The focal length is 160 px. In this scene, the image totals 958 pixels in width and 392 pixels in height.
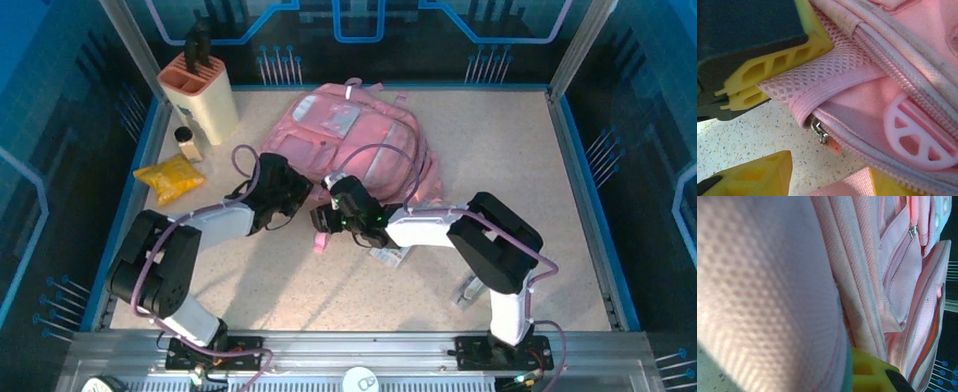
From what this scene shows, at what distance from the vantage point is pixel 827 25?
0.284ft

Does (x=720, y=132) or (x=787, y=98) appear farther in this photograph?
(x=720, y=132)

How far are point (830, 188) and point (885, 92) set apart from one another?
9.7 centimetres

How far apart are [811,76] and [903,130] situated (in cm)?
4.7

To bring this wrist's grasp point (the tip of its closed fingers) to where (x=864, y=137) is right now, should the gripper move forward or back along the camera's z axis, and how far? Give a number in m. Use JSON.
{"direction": "back", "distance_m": 0.027}

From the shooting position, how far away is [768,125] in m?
0.170

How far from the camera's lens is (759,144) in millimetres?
165

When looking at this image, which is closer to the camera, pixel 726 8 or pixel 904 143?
pixel 726 8

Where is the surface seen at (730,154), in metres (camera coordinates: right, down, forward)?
(-0.105, 0.059, 0.170)

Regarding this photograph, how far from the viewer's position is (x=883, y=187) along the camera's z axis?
0.071 metres

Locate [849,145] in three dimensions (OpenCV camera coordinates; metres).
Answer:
(0.009, 0.018, 0.064)

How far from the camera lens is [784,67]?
69 millimetres

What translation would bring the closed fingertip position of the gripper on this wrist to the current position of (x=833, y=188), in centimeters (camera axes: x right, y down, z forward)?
(0.3, 3.8, 3.7)

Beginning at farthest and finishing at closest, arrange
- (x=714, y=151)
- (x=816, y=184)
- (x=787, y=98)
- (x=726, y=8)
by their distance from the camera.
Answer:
(x=714, y=151)
(x=816, y=184)
(x=787, y=98)
(x=726, y=8)

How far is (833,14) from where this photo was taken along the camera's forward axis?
0.080 metres

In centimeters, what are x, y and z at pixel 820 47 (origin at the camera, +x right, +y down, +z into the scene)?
(-0.4, -2.4, 7.4)

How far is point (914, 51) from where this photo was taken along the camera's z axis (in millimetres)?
67

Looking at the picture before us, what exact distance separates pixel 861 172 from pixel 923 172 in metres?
0.072

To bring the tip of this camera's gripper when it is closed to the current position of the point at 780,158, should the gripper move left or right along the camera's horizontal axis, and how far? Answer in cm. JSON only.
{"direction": "left", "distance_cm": 2.5}

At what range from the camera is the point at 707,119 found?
0.073 metres

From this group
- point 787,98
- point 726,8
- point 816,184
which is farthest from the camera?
point 816,184

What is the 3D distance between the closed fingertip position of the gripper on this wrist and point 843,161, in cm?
4.7

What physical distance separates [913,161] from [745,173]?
0.072 metres

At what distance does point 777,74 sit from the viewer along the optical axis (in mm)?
70

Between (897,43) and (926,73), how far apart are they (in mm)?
18

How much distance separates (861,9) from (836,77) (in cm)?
3.3

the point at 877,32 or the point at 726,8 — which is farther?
the point at 877,32
